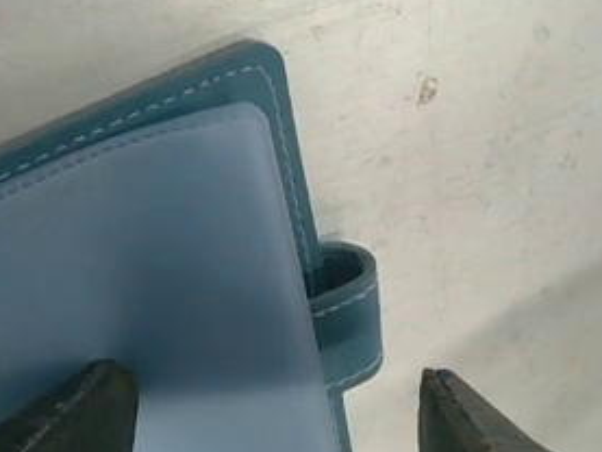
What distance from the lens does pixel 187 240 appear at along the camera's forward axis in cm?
14.2

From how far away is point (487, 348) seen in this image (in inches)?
8.85

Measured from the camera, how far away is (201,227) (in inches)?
5.61

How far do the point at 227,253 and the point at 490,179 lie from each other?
7.7cm

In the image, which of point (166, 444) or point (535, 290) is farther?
point (535, 290)

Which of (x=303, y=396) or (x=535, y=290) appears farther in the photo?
(x=535, y=290)

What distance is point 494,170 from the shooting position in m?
0.201

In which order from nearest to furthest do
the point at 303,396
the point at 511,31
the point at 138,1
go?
the point at 138,1, the point at 303,396, the point at 511,31

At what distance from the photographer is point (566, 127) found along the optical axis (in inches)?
8.33

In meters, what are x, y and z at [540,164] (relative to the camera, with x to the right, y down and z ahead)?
(0.053, -0.014, 0.210)

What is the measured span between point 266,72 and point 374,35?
26 millimetres

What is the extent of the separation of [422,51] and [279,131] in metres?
0.038

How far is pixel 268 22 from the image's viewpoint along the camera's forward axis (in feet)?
0.494

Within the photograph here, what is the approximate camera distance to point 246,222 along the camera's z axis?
0.146 m

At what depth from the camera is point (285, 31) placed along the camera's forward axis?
15.3 cm

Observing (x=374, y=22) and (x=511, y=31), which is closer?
(x=374, y=22)

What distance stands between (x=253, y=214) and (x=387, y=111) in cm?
4.1

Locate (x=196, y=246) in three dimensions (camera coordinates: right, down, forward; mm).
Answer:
(-16, 3, 143)

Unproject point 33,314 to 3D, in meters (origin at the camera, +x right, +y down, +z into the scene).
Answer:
(-0.037, 0.012, 0.132)

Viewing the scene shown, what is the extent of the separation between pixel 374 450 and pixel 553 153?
0.256 feet

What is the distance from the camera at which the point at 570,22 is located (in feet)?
0.652

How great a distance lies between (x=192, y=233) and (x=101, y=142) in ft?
0.065

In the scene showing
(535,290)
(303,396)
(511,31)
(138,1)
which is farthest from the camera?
(535,290)
